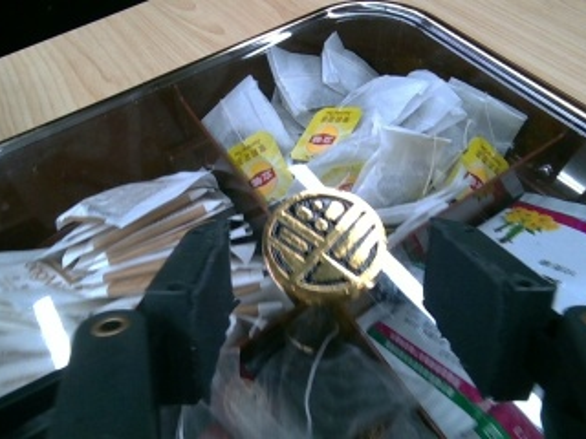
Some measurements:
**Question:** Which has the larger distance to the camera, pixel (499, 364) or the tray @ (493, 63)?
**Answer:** the tray @ (493, 63)

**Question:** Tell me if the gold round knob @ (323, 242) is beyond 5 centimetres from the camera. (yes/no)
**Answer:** yes

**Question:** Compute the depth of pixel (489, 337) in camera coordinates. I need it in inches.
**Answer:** ~2.8 inches

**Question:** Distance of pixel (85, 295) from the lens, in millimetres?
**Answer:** ~141 millimetres

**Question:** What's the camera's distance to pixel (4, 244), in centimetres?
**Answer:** ~18.4 centimetres

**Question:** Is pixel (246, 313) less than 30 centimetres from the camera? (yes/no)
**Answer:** yes

